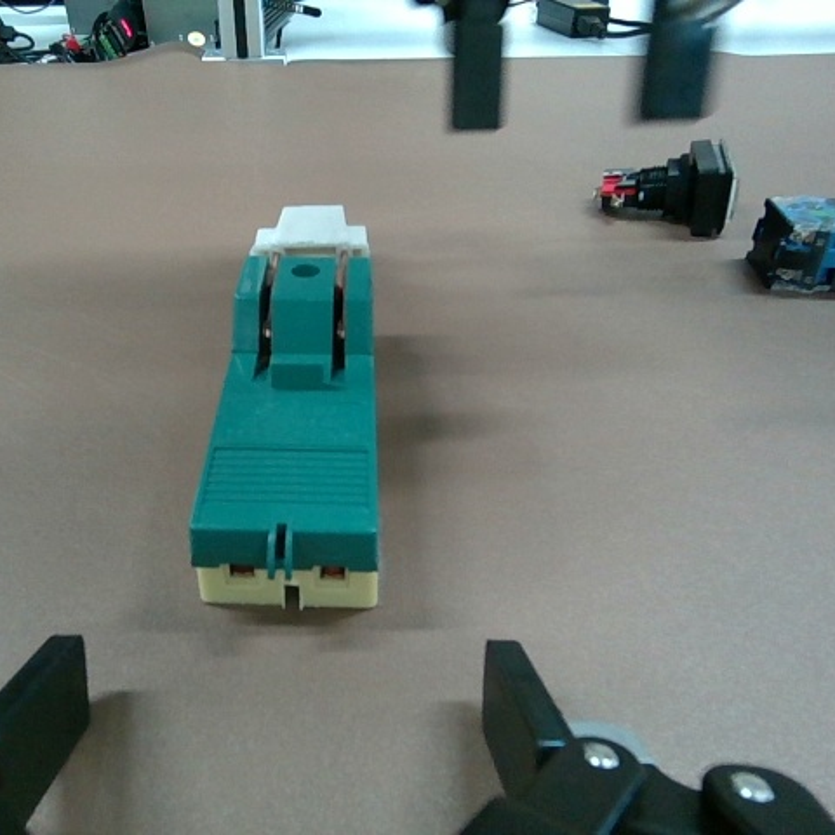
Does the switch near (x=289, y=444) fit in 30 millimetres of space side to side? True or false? false
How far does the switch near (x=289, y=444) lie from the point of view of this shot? Around 17.3 centimetres.
